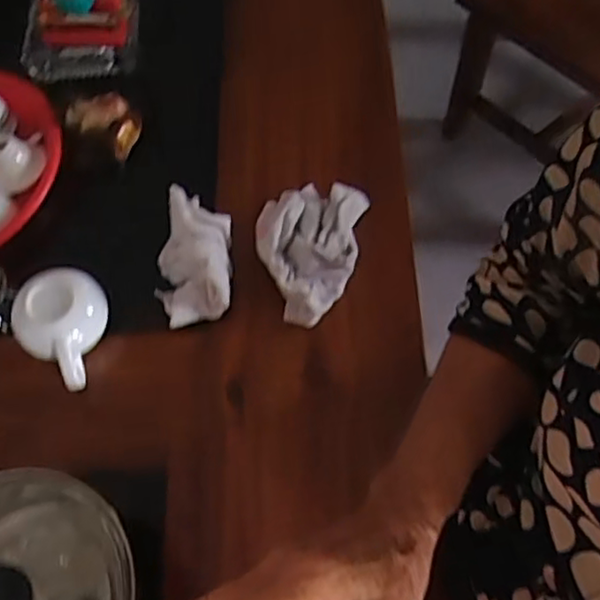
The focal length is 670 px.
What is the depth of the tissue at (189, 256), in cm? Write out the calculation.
Edges: (181, 186), (173, 329)
True size ≈ 12.8 cm
Apparent size = √((181 - 173)² + (329 - 186)²) = 143 px
Distance from the camera = focal length × true size / apparent size = 670 × 12.8 / 143 = 60.0 cm
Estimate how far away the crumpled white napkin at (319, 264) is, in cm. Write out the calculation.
Edges: (311, 182), (310, 328)
True size ≈ 13.2 cm
Apparent size = √((311 - 310)² + (328 - 182)²) = 146 px
Distance from the camera = focal length × true size / apparent size = 670 × 13.2 / 146 = 60.6 cm
